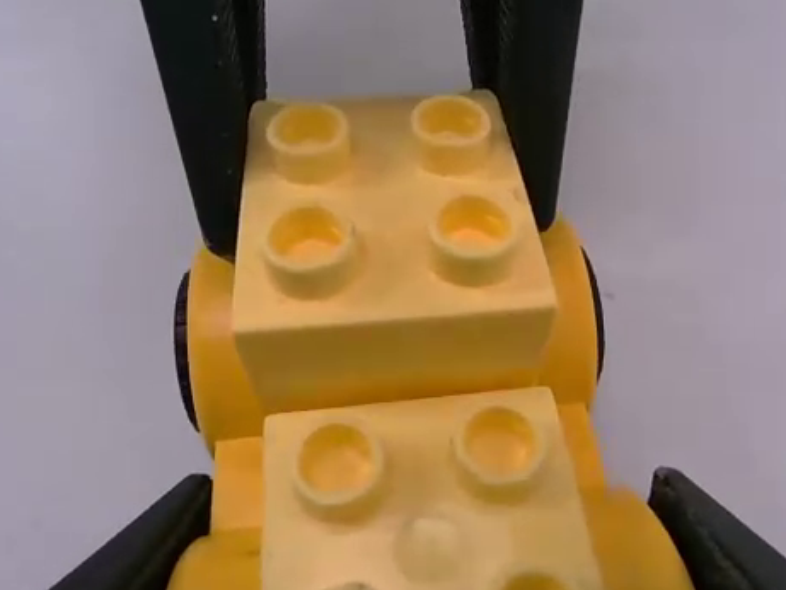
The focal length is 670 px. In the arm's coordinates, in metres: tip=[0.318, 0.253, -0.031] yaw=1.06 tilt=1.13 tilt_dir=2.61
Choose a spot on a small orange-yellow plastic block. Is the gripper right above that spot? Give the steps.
Small orange-yellow plastic block: at (428, 539)
Going straight down, the gripper lands at: (433, 512)
Error right in the picture ≈ -0.002 m
Error up in the picture ≈ -0.013 m
Picture right, in the arm's axes = (cos(yaw), sin(yaw)) = (cos(1.06), sin(1.06)) = (0.489, 0.872)
Picture up, in the arm's axes = (-sin(yaw), cos(yaw)) = (-0.872, 0.489)
Move = error right × picture right + error up × picture up = -0.002 × (0.489, 0.872) + (-0.013) × (-0.872, 0.489) = (0.010, -0.008) m
New position = tip + move = (0.318, 0.253) + (0.010, -0.008) = (0.328, 0.245) m
Distance to move = √(0.010² + (-0.008)²) = 0.013 m
Lined up (within 0.02 m)? 0.013 < 0.02, so yes
